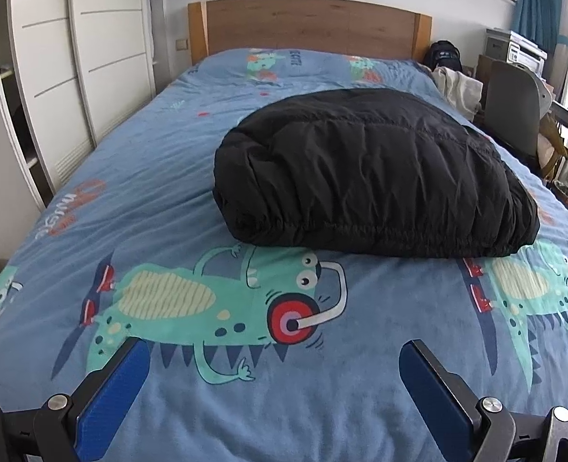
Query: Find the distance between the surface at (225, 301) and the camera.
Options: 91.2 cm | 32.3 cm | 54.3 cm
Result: 32.3 cm
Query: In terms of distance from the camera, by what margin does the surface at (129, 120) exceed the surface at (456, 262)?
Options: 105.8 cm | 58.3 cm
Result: 58.3 cm
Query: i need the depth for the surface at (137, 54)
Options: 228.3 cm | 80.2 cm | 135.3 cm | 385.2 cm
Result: 135.3 cm
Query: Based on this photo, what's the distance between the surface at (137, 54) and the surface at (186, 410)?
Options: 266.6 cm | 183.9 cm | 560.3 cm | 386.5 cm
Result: 183.9 cm
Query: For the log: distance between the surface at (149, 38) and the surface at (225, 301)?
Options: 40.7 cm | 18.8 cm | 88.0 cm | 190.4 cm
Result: 190.4 cm
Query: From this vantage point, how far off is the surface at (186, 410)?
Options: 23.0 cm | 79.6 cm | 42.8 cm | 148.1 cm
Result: 23.0 cm
